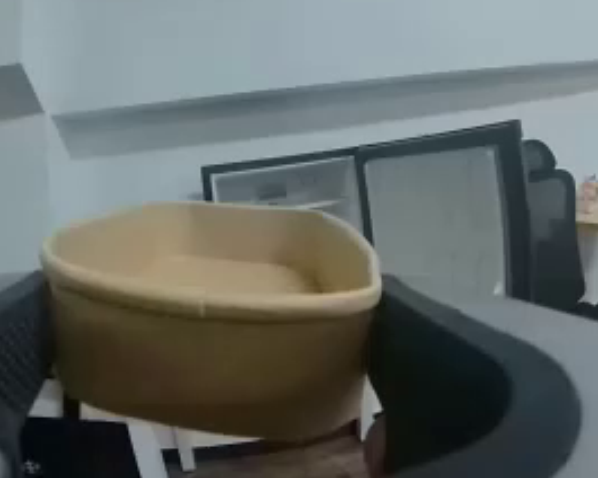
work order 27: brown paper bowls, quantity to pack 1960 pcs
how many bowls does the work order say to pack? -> the work order says to pack 1960 pcs.
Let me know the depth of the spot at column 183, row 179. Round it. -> The depth is 120 centimetres.
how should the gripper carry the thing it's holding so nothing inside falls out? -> keep it level, open side up
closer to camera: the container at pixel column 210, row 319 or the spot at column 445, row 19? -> The container at pixel column 210, row 319 is the nearer one.
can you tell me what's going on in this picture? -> a dark gripper is holding an open tan container in a room with pale walls, an office chair and what looks like an open dark-framed fridge in the background.
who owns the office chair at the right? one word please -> unknown
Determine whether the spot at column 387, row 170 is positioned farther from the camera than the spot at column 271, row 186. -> no
